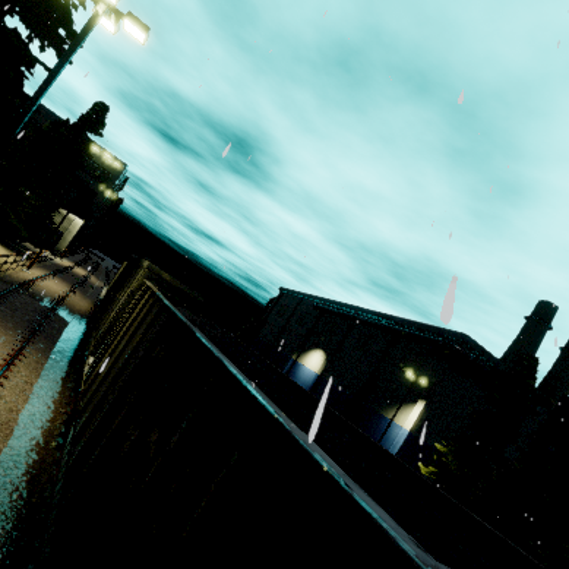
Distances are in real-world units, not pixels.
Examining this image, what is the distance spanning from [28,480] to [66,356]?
1025 cm

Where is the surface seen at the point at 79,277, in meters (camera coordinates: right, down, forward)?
(-21.52, -0.70, 48.66)

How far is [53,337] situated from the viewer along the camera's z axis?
65.5 ft

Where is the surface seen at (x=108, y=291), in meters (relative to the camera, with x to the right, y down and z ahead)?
(-9.01, 0.41, 23.83)

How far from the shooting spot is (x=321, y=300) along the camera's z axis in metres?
74.6

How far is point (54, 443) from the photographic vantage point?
1075 cm

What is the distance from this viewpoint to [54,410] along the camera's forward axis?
41.3 ft

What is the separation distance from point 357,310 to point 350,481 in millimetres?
62519

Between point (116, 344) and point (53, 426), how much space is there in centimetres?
346

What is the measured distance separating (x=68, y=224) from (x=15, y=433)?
51.1m

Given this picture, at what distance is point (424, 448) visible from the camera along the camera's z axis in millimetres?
46016

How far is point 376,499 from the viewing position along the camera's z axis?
293 centimetres

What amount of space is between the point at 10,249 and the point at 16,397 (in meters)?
30.5

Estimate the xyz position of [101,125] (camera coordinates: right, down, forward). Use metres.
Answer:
(-15.97, -13.91, 40.69)

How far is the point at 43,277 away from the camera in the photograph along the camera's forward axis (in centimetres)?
3279

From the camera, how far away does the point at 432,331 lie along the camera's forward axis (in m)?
49.2

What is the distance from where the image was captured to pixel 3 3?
17.6 meters
